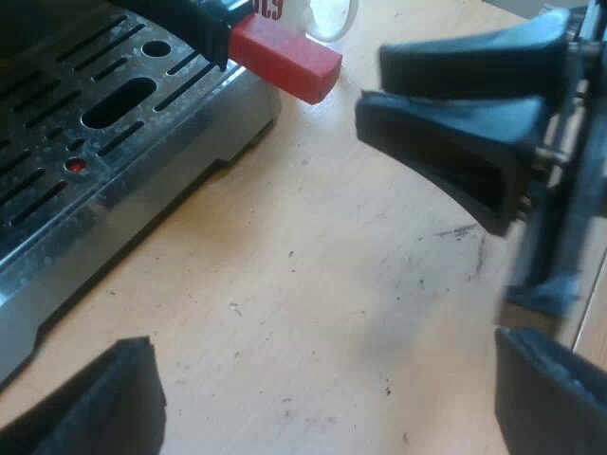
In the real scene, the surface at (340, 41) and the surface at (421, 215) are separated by 210 millimeters, point to point.
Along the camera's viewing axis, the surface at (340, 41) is 524 millimeters out.
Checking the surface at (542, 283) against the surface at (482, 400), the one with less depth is the surface at (542, 283).
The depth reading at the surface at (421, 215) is 402 millimeters.
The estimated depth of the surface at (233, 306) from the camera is 339 millimeters.
